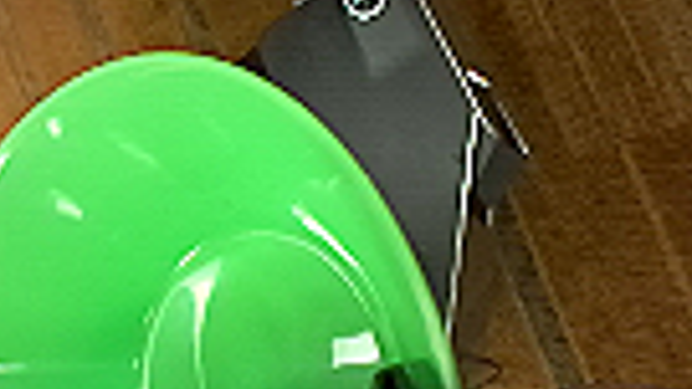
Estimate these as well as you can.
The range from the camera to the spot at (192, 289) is 0.197m.
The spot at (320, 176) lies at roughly 0.155m from the camera.
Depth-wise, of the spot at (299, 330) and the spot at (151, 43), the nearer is the spot at (299, 330).
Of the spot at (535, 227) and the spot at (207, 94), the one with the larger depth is the spot at (535, 227).
